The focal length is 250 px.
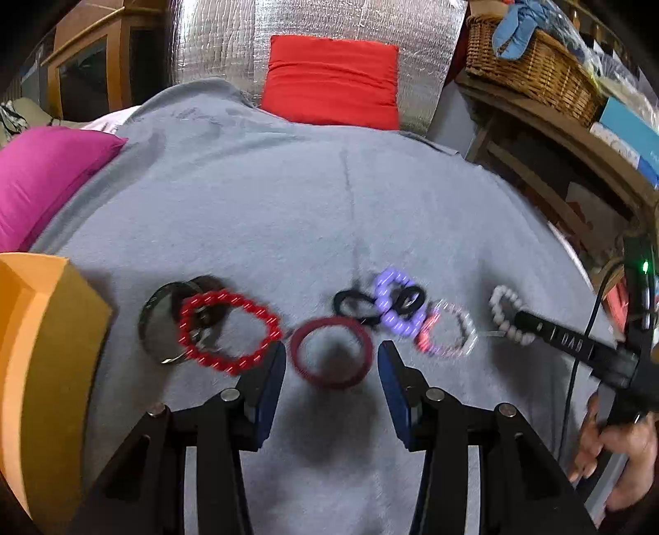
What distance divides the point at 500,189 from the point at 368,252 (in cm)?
39.3

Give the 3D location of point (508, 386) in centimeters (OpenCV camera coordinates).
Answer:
(13.9, 8.1, 14.7)

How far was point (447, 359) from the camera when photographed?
0.514ft

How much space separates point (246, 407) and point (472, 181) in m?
0.498

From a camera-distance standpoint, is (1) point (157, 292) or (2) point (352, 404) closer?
(2) point (352, 404)

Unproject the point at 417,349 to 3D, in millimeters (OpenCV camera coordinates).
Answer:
(60, 46, 160)

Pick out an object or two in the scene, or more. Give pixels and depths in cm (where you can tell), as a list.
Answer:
- red beaded bracelet (229, 331)
- dark red bangle (332, 352)
- clear-pink bracelet (447, 333)
- purple beaded bracelet (398, 303)
- wicker basket (536, 70)
- red pillow (334, 82): 53.9 cm

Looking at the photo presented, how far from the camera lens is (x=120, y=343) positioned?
13.2cm

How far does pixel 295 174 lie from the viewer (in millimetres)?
292

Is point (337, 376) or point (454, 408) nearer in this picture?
point (454, 408)

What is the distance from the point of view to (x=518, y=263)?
25.2cm

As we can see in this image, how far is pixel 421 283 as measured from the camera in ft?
0.649

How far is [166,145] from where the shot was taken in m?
0.320

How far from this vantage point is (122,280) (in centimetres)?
16.4

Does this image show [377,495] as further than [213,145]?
No

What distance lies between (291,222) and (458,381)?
0.191 metres

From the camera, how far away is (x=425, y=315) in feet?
0.579

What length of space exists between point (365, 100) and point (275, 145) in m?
0.395
